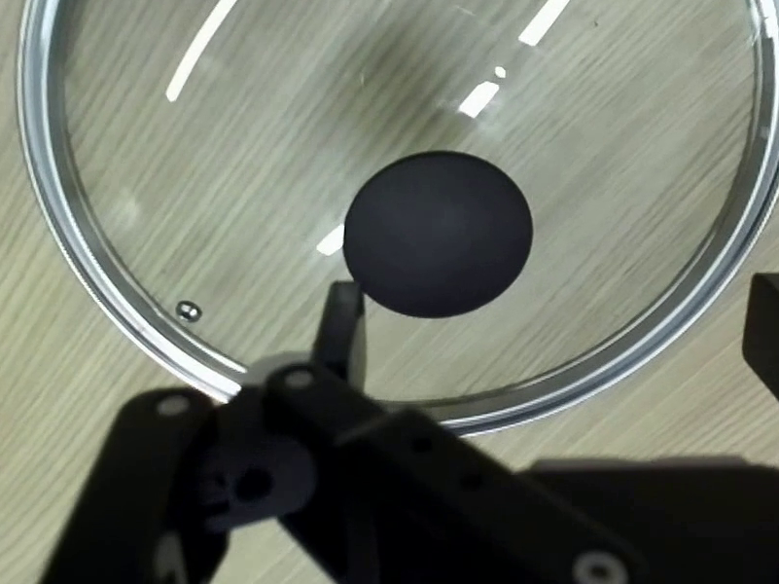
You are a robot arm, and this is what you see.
Question: how wide would u say the knob at (438,234) is
(in millimetres)
Answer: Just about 57mm.

Question: Let me know the depth of the knob at (438,234). (in millimetres)
Answer: Roughly 212mm from the viewpoint.

